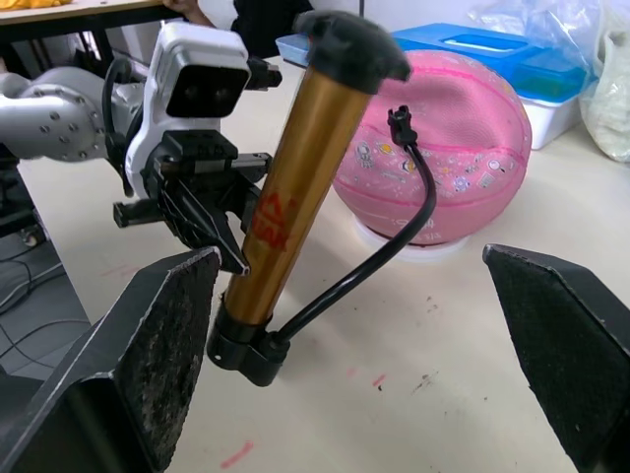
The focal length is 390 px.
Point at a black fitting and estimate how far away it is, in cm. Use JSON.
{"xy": [399, 120], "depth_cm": 28.9}
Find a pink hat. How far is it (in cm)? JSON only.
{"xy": [471, 123], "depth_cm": 27.1}
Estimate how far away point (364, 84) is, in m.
0.14
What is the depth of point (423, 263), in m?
0.34
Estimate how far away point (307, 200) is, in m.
0.17
